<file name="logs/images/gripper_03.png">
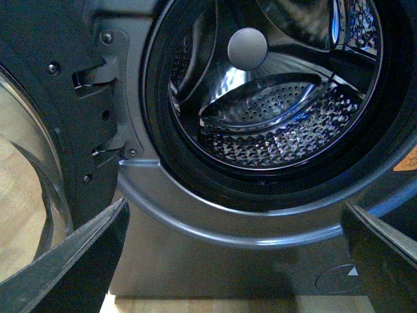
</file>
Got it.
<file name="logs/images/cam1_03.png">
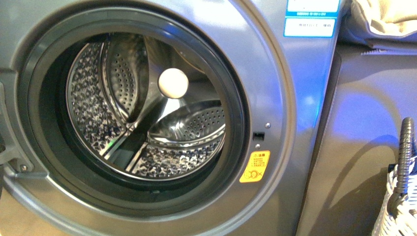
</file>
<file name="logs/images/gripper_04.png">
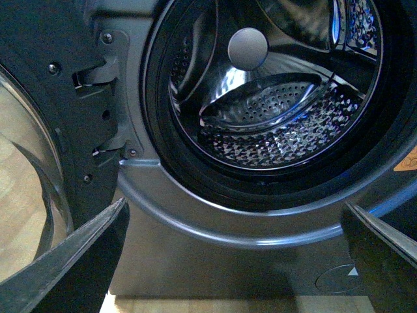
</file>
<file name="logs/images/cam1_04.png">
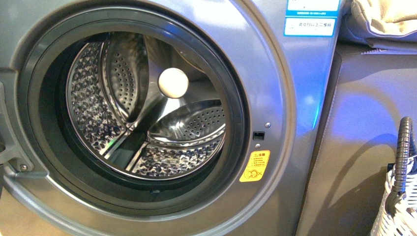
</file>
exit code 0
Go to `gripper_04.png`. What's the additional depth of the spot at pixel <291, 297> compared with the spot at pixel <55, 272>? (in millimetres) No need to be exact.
Approximately 550 mm.
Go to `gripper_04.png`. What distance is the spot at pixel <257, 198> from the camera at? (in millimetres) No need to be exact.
It's 454 mm away.
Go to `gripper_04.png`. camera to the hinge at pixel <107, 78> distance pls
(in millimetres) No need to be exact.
It's roughly 289 mm from the lens.
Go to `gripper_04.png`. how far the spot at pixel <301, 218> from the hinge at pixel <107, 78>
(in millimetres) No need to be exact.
approx 380 mm
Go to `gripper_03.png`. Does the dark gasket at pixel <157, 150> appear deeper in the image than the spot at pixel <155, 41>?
yes
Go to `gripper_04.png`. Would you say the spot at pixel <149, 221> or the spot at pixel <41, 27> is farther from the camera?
The spot at pixel <149, 221> is further away.
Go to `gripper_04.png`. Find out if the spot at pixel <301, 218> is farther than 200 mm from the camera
yes
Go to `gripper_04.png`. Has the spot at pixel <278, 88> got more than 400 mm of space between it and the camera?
yes
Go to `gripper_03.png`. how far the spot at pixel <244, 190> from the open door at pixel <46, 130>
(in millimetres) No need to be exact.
The distance is about 319 mm.
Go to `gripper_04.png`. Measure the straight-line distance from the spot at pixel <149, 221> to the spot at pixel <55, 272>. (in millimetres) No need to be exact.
Estimated: 398 mm.
